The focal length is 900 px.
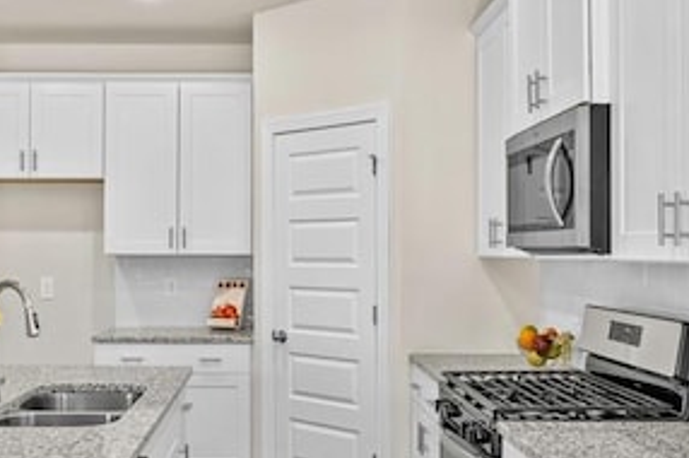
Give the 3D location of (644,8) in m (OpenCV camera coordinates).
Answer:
(0.73, -0.54, 2.27)

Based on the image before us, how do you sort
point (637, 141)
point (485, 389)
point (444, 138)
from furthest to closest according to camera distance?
1. point (444, 138)
2. point (485, 389)
3. point (637, 141)

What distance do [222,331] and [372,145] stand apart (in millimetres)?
1555

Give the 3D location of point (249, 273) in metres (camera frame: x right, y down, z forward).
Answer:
(-0.59, 0.28, 5.55)

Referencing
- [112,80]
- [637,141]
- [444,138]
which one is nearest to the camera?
[637,141]

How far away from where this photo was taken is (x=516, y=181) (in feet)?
10.1

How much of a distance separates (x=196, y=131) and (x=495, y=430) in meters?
3.24

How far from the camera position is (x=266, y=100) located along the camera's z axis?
4.84 m

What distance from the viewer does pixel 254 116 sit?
16.1 feet

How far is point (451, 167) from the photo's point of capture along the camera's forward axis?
170 inches

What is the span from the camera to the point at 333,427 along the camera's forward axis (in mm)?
4516

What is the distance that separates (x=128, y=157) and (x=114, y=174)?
0.43 feet

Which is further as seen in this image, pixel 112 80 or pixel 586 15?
pixel 112 80

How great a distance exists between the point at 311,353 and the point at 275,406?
1.31 feet

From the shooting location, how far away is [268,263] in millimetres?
4783

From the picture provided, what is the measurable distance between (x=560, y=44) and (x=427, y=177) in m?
1.65

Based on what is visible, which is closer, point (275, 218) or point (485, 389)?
point (485, 389)

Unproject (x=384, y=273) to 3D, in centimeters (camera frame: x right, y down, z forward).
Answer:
(18, 21, 431)

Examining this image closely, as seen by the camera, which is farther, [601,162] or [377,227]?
[377,227]

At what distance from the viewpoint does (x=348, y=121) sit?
448 centimetres

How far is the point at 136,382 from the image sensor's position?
318 centimetres

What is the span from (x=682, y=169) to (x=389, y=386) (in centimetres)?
242

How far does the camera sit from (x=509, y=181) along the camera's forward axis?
10.5 ft
